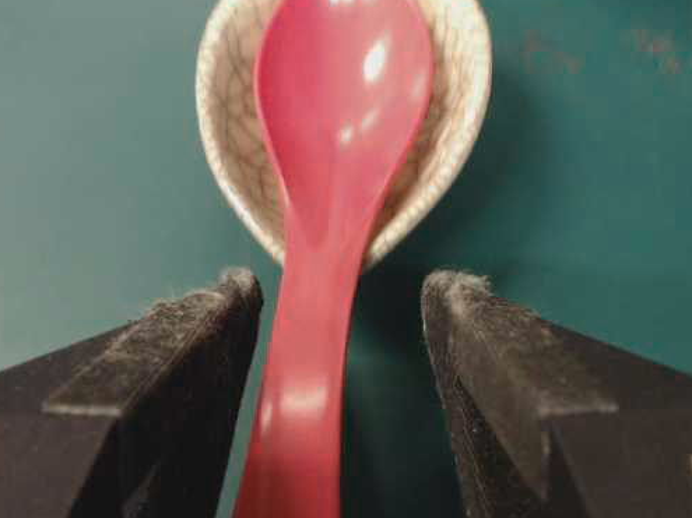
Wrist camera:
Between the surface at column 238, row 207 and the surface at column 18, row 197, the greater distance from the camera belongs to the surface at column 18, row 197.
The spoon at column 336, row 101 lies at roughly 201 mm from the camera.
The camera sees the surface at column 55, row 98 at a depth of 227 mm.
From the look of it, the surface at column 538, row 212 is 205 mm from the camera.
